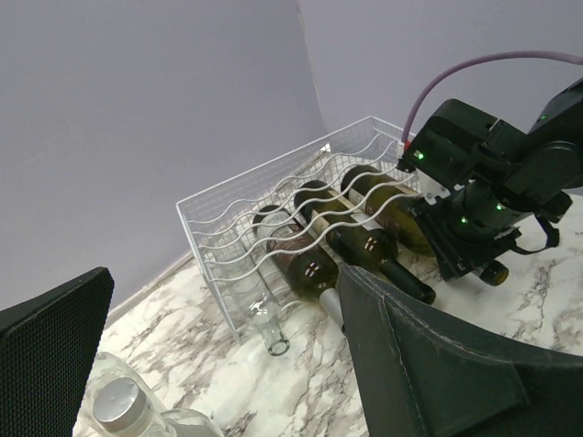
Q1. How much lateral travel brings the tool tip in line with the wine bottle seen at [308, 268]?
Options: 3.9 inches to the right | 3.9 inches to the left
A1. 3.9 inches to the right

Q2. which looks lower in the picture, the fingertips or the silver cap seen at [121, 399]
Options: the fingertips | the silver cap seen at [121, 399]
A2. the silver cap seen at [121, 399]

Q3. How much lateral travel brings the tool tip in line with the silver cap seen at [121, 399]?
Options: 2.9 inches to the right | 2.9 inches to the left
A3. 2.9 inches to the left

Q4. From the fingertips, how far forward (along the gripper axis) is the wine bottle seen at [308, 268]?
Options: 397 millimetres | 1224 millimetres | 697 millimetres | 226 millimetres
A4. 226 millimetres

